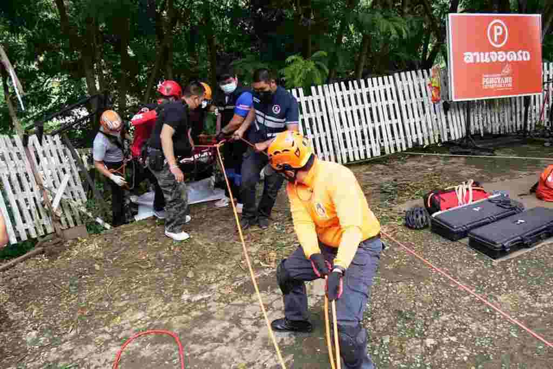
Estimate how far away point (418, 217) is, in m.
4.84
